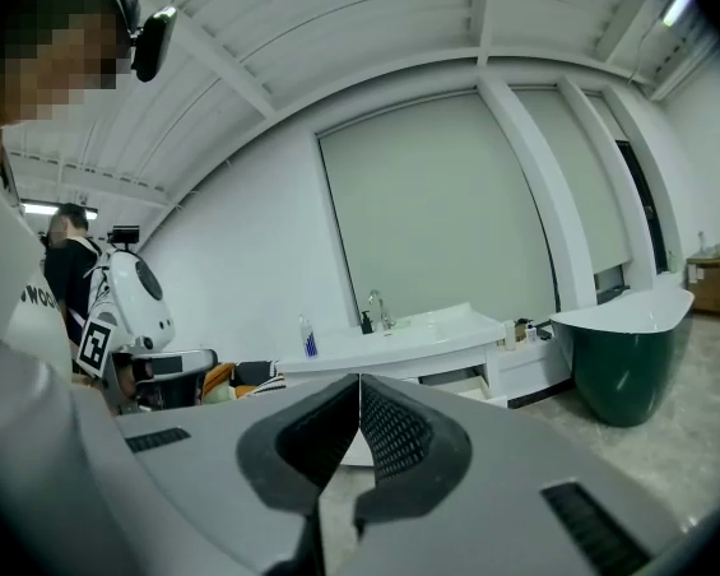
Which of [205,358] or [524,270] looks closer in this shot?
[205,358]

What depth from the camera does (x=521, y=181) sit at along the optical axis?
3.683 feet

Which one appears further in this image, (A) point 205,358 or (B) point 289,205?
(B) point 289,205

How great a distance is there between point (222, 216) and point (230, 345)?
51.53 inches

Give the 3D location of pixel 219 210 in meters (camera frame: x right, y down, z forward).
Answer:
(-1.474, -0.793, 1.680)

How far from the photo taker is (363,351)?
0.811 meters

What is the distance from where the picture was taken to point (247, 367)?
56.34 inches

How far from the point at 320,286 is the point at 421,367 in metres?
0.894

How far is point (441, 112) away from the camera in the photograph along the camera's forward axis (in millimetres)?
1245

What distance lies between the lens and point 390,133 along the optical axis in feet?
4.489

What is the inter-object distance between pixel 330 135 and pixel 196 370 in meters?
2.015

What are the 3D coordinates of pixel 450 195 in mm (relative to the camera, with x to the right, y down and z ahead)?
(684, -697, 1284)

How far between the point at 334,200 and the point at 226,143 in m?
1.329

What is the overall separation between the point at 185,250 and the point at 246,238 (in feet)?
3.817

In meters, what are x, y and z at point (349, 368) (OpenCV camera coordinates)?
(-0.044, 0.345, 0.791)

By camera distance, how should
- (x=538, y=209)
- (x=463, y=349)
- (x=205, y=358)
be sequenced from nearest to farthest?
(x=205, y=358) < (x=463, y=349) < (x=538, y=209)

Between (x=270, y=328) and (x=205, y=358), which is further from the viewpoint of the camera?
(x=270, y=328)

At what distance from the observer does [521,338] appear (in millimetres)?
1118

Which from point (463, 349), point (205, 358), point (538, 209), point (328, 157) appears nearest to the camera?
point (205, 358)

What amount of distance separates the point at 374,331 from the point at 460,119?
6.208ft

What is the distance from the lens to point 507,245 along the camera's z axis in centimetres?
119.8

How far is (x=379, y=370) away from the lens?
0.768 metres

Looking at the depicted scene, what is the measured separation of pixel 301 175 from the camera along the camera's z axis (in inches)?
55.67
